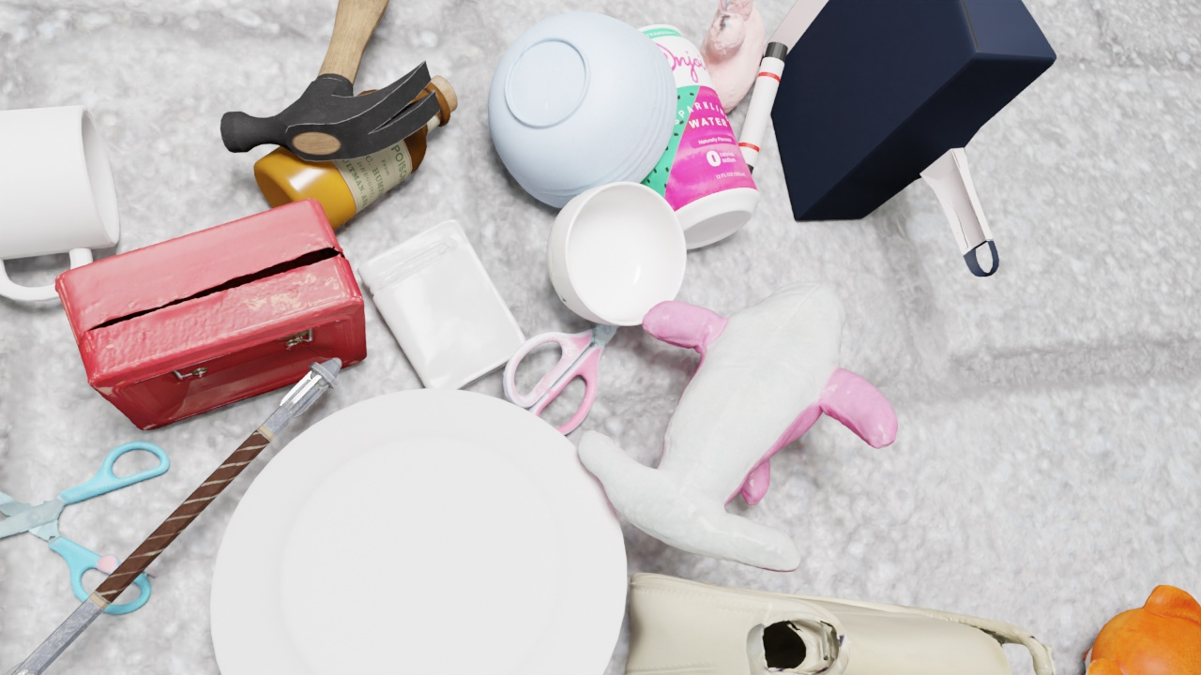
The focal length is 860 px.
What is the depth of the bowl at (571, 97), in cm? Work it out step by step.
Endpoints: (564, 13), (564, 205)
Real size ≈ 14.3 cm
Apparent size = 205 - 13 = 192 px
Depth = focal length * real size / apparent size = 860 * 14.3 / 192 = 64.1 cm
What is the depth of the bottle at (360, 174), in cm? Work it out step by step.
Endpoints: (262, 194), (457, 105)
Real size ≈ 15.8 cm
Apparent size = sqrt((457 - 262)^2 + (194 - 105)^2) = 214 px
Depth = focal length * real size / apparent size = 860 * 15.8 / 214 = 63.5 cm
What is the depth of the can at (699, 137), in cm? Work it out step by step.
Endpoints: (642, 26), (728, 237)
Real size ≈ 18.3 cm
Apparent size = sqrt((728 - 642)^2 + (237 - 26)^2) = 228 px
Depth = focal length * real size / apparent size = 860 * 18.3 / 228 = 69.0 cm
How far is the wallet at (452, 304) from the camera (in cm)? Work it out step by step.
Endpoints: (403, 241), (482, 375)
Real size ≈ 11.3 cm
Apparent size = sqrt((482 - 403)^2 + (375 - 241)^2) = 156 px
Depth = focal length * real size / apparent size = 860 * 11.3 / 156 = 62.3 cm
